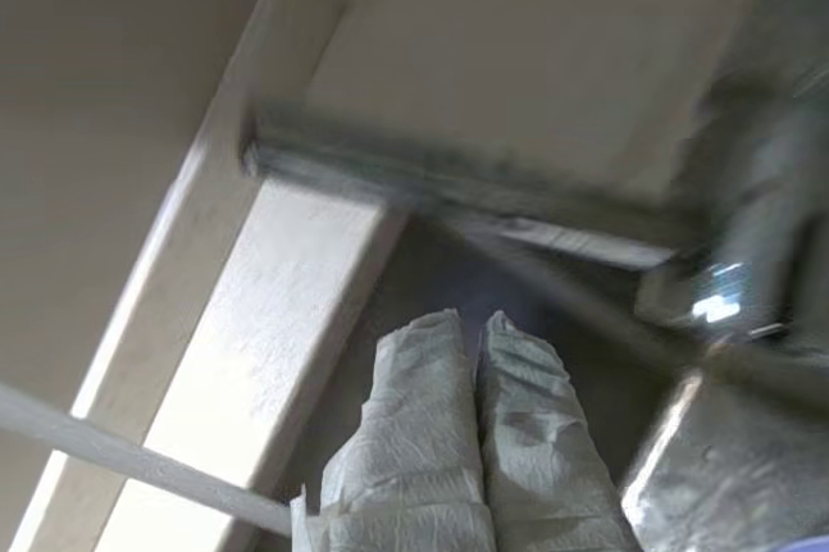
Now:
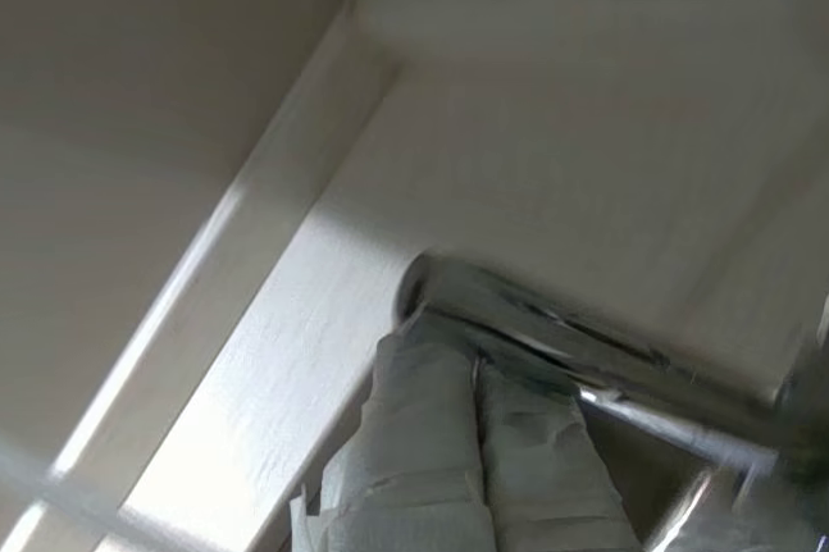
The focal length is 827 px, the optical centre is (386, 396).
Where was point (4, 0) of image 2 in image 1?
out of view
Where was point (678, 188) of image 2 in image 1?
[608, 63]
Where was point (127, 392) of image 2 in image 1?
[120, 359]
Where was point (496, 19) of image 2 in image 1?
out of view
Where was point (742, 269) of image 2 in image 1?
[671, 127]
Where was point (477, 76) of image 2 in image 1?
out of view
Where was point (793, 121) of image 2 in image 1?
out of view
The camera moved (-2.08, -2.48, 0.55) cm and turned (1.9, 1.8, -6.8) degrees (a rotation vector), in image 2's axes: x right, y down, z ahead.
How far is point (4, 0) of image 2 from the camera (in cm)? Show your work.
Same point in image 1: out of view, so can't triangulate
Depth by eye: about 41.1 cm
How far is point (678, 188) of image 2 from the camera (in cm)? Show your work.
Same point in image 1: (608, 63)
Lens distortion: small
Corrected for the turn = (608, 63) rotated by (-1.9, -1.8, 6.8) degrees = (613, 123)
Disparity in x = 613 - 678 = -65 px
Pixels from centre = 613 - 386 = 227 px
Depth = (focal length * move right - pixels from centre * move ahead) / disparity = (827 * (-2.08) - 227 * 0.55) / (-65) = (-1720.16 - 124.85) / (-65) = -1845.01 / (-65) = 28.4 cm
